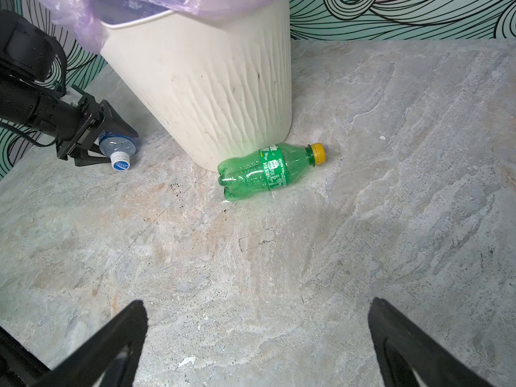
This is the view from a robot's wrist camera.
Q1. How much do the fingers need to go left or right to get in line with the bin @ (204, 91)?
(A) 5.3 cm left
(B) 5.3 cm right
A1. A

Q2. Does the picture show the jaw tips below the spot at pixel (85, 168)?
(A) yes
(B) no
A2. A

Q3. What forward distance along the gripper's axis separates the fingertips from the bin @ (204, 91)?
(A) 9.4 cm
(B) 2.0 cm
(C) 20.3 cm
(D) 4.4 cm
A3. C

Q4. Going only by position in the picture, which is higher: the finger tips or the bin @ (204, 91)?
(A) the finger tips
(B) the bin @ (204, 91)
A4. B

